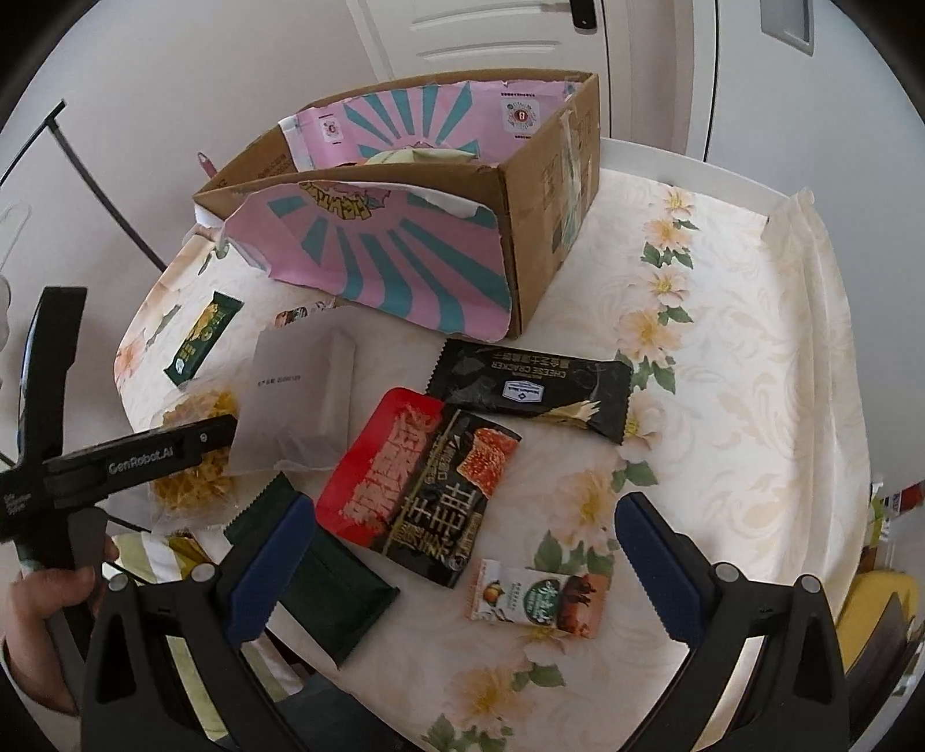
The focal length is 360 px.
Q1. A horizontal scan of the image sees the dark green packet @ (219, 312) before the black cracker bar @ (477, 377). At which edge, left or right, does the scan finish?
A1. Right.

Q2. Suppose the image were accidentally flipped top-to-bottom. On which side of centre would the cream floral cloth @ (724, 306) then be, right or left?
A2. Right.

